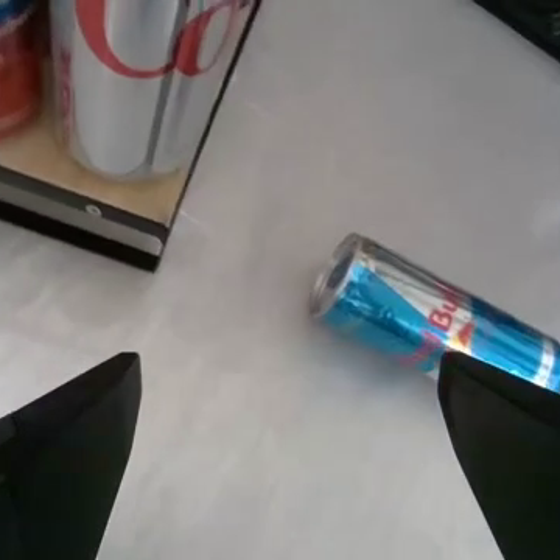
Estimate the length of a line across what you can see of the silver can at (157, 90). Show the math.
Physical size ≈ 6.1 cm
Opposite edges: (58, 90), (218, 90)
Size in pixels = 218 - 58 = 160 px
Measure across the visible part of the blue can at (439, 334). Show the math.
Physical size ≈ 4.7 cm
Opposite edges: (421, 369), (463, 291)
Size in pixels = sqrt((463 - 421)^2 + (369 - 291)^2) = 89 px
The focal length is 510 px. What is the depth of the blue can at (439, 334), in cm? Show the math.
Depth = focal length * physical size / size in pixels = 510 * 4.7 / 89 = 26.9 cm
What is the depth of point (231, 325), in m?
0.273
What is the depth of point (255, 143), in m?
0.331
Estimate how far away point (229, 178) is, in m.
0.313
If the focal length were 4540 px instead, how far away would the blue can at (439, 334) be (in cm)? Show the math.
Depth = focal length * physical size / size in pixels = 4540 * 4.7 / 89 = 239.8 cm
